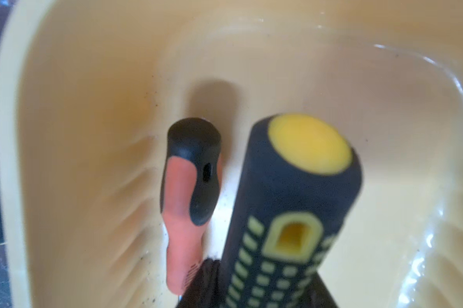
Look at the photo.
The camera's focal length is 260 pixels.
Query: How distant is the screwdriver at (189, 192) from the gripper fingertips? Round it. Reply in plain English.
Result: About 0.04 m from the screwdriver at (189, 192).
